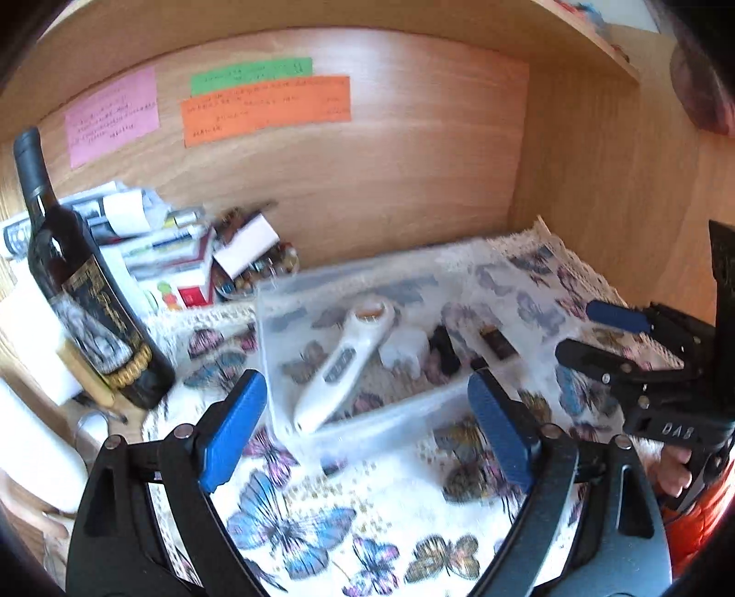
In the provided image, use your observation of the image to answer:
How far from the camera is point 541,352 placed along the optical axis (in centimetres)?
26.9

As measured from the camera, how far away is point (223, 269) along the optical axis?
0.286m

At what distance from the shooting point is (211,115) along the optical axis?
0.240 meters

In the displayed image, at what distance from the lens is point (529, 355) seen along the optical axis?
266mm

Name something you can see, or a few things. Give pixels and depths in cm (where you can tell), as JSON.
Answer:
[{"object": "black clip", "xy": [443, 348], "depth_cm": 26.4}, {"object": "dark wine bottle", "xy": [87, 294]}, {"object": "clear plastic box", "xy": [285, 357]}, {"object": "white block", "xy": [404, 352], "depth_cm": 24.1}]

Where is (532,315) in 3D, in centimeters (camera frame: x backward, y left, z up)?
(-31.2, -20.6, -2.4)

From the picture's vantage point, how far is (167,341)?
0.256 metres

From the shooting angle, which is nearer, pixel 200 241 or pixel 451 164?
pixel 200 241

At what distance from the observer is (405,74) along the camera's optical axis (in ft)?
0.932

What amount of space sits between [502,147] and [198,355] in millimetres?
539

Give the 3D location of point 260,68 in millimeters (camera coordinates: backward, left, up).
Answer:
(-225, 122, 259)

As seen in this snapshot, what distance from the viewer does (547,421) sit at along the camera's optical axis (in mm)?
206

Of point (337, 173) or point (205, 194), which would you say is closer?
point (205, 194)

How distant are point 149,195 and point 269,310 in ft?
0.639

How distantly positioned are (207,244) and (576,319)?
0.458 meters

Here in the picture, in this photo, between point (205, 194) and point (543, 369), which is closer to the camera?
point (543, 369)

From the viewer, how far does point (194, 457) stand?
6.0cm

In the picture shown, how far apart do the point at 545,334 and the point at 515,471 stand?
285 millimetres
